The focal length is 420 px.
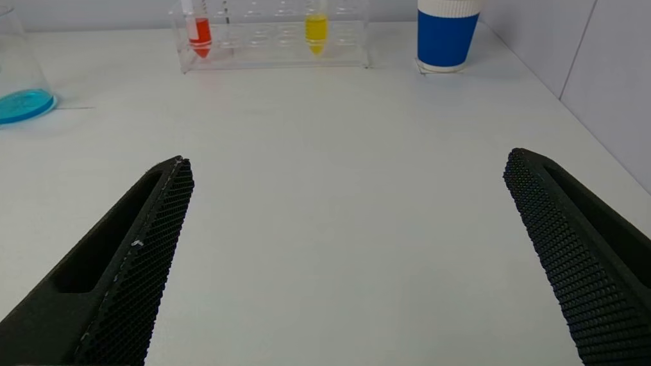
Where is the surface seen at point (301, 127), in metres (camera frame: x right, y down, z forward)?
(-0.024, -0.055, 0.414)

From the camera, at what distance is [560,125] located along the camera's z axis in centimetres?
40.8

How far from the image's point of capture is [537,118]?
420mm

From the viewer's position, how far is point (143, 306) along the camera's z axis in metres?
0.087

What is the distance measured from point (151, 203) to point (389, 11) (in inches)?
25.68

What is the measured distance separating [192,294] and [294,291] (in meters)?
0.064

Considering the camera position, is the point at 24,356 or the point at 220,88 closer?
the point at 24,356

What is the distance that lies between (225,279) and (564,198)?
0.707 ft

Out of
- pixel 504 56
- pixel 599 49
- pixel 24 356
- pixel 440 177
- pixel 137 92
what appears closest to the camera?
pixel 24 356

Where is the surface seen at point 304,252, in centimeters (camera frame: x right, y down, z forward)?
(-1.4, 4.8, 28.4)

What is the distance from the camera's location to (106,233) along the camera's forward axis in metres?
0.089

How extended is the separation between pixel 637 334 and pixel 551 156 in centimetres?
33.6

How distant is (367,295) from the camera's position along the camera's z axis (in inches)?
10.07

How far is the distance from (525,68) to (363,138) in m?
0.258

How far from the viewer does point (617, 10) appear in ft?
1.176

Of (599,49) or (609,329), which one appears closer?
(609,329)

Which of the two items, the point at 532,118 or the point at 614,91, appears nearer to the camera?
the point at 614,91

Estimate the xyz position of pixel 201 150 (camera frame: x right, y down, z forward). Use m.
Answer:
(-0.115, -0.030, 0.386)

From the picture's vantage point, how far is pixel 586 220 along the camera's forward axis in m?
0.091

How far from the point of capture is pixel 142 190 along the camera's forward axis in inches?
4.05

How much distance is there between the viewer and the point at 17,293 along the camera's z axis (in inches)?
10.21

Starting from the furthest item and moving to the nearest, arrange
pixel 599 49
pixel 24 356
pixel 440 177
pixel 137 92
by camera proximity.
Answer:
pixel 137 92 > pixel 599 49 > pixel 440 177 > pixel 24 356

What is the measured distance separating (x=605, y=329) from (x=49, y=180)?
0.400 meters
